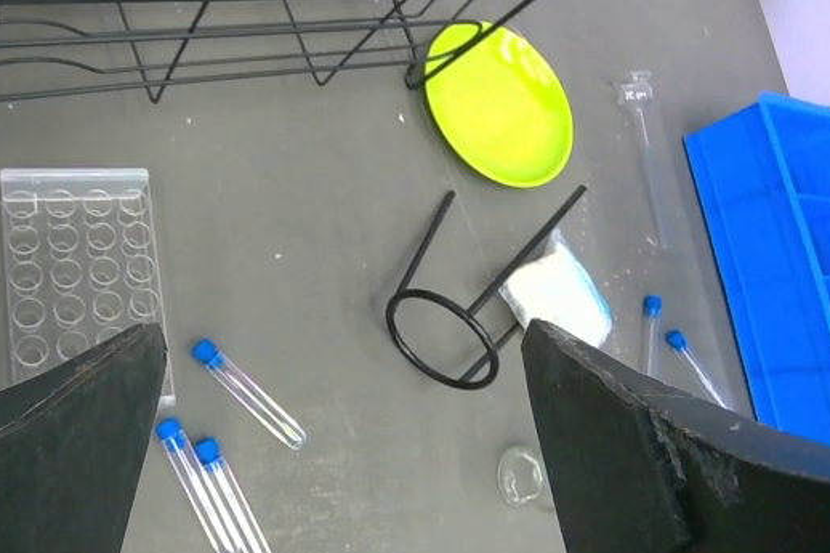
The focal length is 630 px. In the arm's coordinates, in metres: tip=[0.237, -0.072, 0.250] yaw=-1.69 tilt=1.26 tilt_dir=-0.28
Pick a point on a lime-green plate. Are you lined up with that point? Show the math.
Lime-green plate: at (497, 103)
Where the gripper would land if lowered straight down: (161, 424)
Error right in the picture ≈ 0.254 m
Error up in the picture ≈ 0.275 m
Picture right, in the arm's axes = (cos(yaw), sin(yaw)) = (cos(-1.69), sin(-1.69)) = (-0.119, -0.993)
Picture up, in the arm's axes = (-sin(yaw), cos(yaw)) = (0.993, -0.119)
Move = error right × picture right + error up × picture up = 0.254 × (-0.119, -0.993) + 0.275 × (0.993, -0.119) = (0.243, -0.285) m
Target = tip + move = (0.237, -0.072) + (0.243, -0.285) = (0.480, -0.357) m
Length of the move = √(0.243² + (-0.285)²) = 0.375 m
Lined up (within 0.02 m)? 0.375 ≥ 0.02, so no
